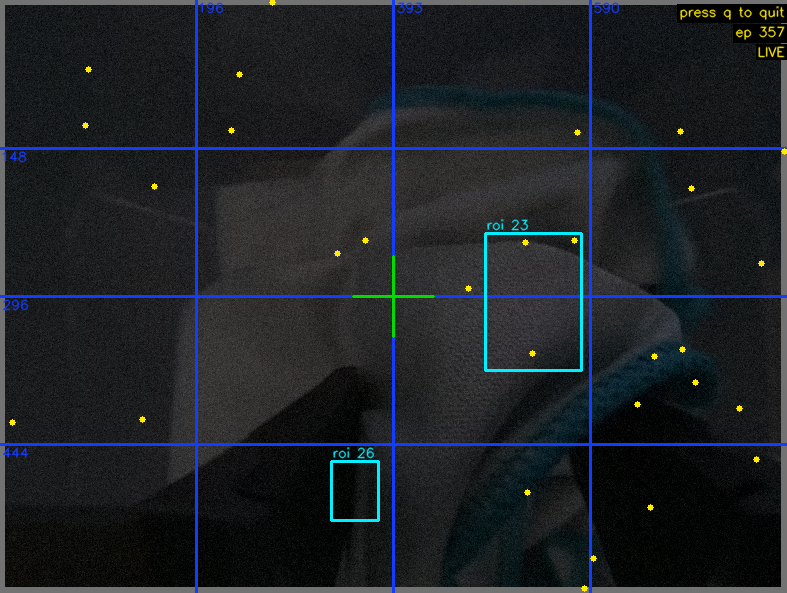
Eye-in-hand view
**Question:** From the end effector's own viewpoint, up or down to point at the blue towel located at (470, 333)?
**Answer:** up

